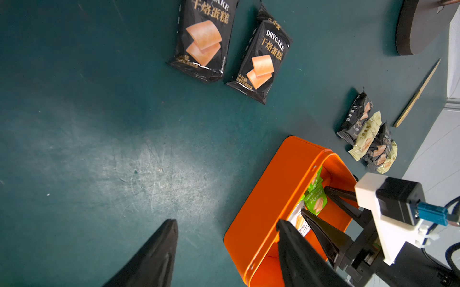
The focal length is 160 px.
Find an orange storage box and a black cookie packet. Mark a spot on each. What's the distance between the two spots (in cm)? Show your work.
Orange storage box: at (250, 239), depth ≈ 19.4 cm
Black cookie packet: at (355, 121), depth ≈ 27.3 cm
Difference in the image plane ≈ 23.7 cm
Depth difference = 27.3 − 19.4 = 7.9 cm
Distance = √(difference in the image plane² + depth difference²) = √(23.7² + 7.9²) = 25.0 cm
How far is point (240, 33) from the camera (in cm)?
15.3
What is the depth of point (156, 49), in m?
0.125
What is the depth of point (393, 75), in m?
0.320
